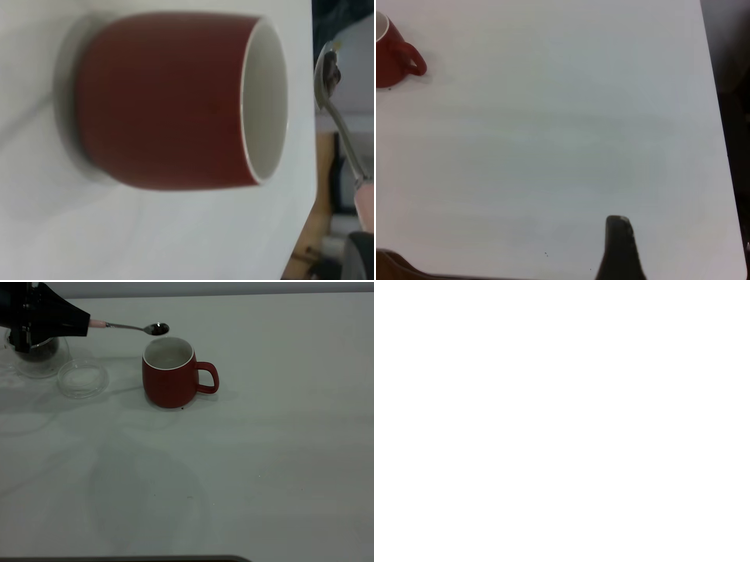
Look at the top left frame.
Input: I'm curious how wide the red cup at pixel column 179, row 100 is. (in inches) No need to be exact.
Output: 4 in.
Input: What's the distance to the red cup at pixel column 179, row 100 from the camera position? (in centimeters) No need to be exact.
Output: 20 cm.
